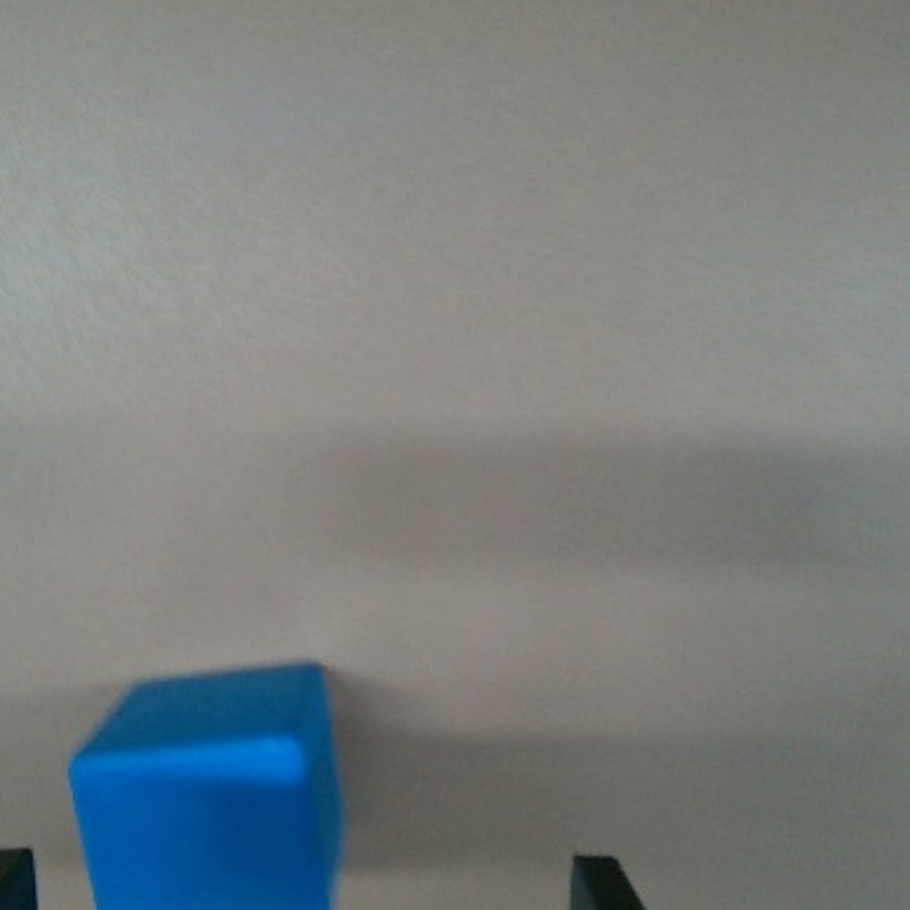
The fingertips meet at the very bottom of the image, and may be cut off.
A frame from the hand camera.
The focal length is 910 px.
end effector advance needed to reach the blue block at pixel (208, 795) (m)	0.022
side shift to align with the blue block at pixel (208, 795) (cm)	left by 2.2
